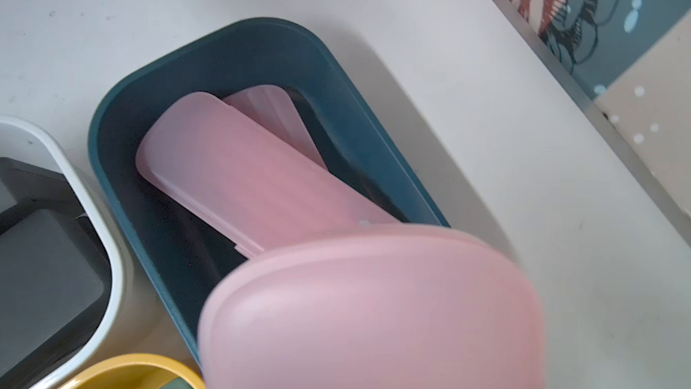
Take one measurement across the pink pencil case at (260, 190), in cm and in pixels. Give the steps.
Real size ≈ 7.6 cm
Opposite edges: (226, 236), (294, 148)
Size in pixels = √((294 − 226)² + (236 − 148)²) = 111 px
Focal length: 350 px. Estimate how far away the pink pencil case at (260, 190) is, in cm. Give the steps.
Distance from the camera = focal length × real size ÷ size in pixels = 350 × 7.6 ÷ 111 = 24.0 cm
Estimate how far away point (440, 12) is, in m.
0.34
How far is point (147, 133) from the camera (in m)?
0.25
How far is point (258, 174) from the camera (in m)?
0.25
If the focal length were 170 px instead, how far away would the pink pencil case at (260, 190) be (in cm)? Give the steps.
Distance from the camera = focal length × real size ÷ size in pixels = 170 × 7.6 ÷ 111 = 11.6 cm
